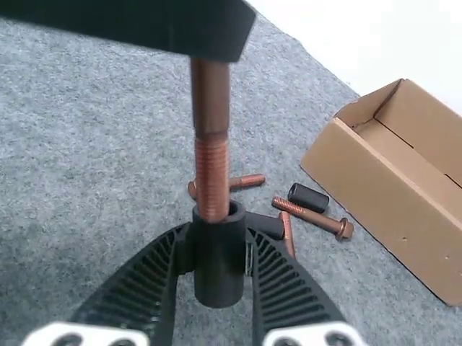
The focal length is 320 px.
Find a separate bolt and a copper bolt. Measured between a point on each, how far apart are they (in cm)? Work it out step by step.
Separate bolt: at (244, 182), depth ≈ 29.0 cm
Copper bolt: at (342, 228), depth ≈ 28.9 cm
Difference across the image ≈ 9.6 cm
Depth difference = 29.0 − 28.9 = 0.1 cm
Straight-line distance = √(difference across the image² + depth difference²) = √(9.6² + 0.1²) = 9.6 cm
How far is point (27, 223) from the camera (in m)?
0.216
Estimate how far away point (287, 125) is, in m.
0.377
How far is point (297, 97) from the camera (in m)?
0.421
